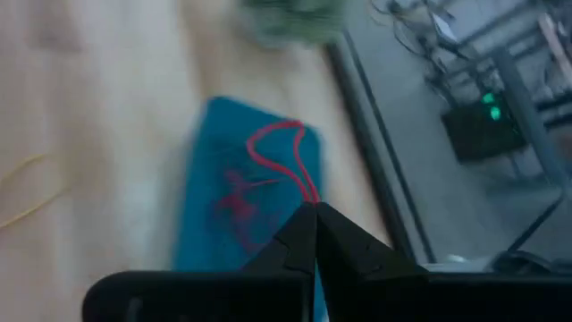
Q: Need the closer of the point at (540,144) and the point at (144,186) to the camera.
(A) the point at (540,144)
(B) the point at (144,186)
A: (B) the point at (144,186)
Q: How much distance separates the camera from the point at (482,56)?
(A) 103.1 inches
(B) 51.9 inches
A: (A) 103.1 inches
Q: depth of the point at (145,126)
(A) 10.7 inches
(B) 2.9 inches
(C) 5.6 inches
(D) 20.5 inches
A: (A) 10.7 inches
Q: Let me know the depth of the point at (237,110).
(A) 10.5 inches
(B) 7.4 inches
A: (A) 10.5 inches
